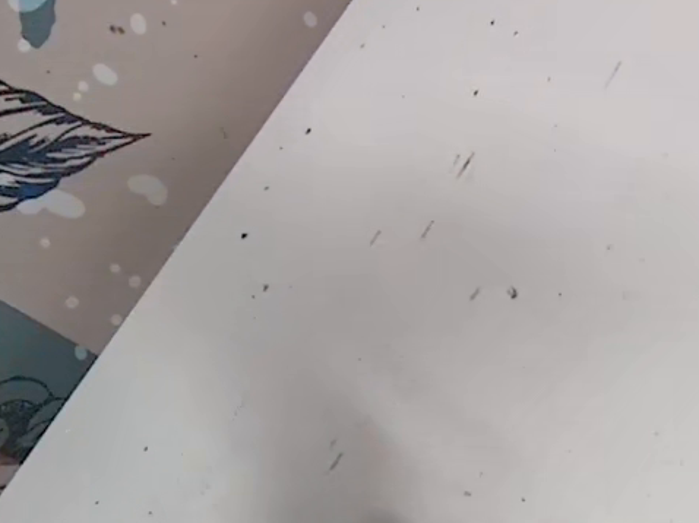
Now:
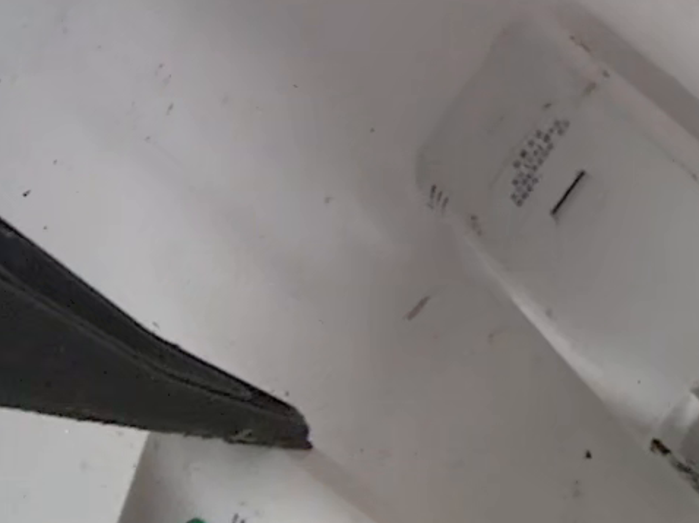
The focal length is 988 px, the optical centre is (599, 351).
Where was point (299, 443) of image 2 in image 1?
moved
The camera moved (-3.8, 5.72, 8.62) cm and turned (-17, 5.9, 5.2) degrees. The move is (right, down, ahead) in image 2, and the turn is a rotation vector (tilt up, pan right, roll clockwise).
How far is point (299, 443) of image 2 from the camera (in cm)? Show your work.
Match in image 1: it moved, so can't triangulate
Estimated depth ≈ 19.8 cm
